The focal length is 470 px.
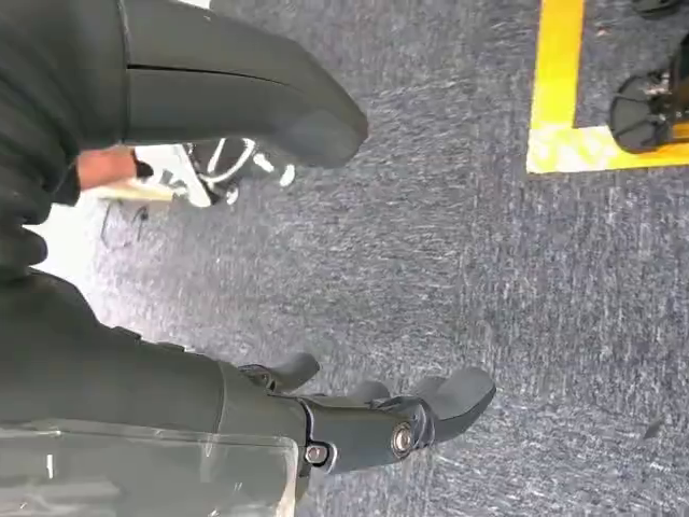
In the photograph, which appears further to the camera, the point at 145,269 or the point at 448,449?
the point at 145,269

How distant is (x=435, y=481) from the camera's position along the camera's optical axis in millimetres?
675

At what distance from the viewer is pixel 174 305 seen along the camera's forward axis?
1249 millimetres

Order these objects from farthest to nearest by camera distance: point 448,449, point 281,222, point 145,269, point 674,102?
point 145,269
point 281,222
point 448,449
point 674,102

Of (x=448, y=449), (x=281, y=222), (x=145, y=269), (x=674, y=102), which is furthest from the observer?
(x=145, y=269)

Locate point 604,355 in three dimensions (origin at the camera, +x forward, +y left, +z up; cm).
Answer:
(54.6, -31.6, -11.8)

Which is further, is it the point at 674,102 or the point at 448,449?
the point at 448,449

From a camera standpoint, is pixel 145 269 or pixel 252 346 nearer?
pixel 252 346

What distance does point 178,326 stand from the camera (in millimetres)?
1226

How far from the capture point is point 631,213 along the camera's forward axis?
54.6 centimetres

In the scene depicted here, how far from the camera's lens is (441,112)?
0.751 m

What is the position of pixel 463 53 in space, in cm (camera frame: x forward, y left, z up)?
(73.8, -19.1, 32.9)

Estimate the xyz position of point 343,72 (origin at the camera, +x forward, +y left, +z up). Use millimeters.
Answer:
(922, 0, 367)

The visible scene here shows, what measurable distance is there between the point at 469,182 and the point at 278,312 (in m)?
0.476

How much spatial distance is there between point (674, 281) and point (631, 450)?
0.201 m

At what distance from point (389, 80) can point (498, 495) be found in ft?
2.272

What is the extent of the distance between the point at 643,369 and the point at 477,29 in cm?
55.1

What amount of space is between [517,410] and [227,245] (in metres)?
0.757

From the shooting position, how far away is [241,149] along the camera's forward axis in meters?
1.076

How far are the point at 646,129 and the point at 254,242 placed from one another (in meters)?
0.767

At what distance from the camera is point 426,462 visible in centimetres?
69.0

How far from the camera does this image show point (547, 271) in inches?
23.84

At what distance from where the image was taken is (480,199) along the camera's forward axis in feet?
2.250
